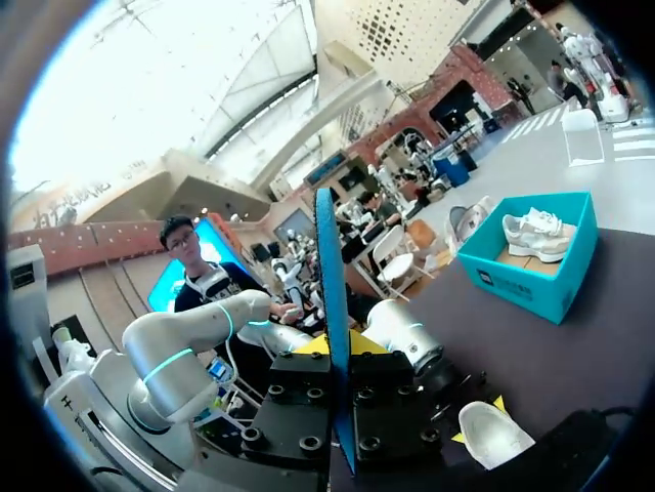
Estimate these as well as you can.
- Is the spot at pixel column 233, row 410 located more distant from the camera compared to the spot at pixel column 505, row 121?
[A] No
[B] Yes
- A
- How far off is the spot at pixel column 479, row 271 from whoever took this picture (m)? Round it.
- 0.5 m
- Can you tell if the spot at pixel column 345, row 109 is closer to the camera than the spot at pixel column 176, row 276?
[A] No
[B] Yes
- A
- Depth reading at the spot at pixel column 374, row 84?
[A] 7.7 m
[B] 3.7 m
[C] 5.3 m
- C
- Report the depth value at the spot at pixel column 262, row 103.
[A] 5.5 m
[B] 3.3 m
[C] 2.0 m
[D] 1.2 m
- A
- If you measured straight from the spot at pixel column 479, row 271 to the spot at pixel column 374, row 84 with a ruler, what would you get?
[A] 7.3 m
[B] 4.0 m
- A
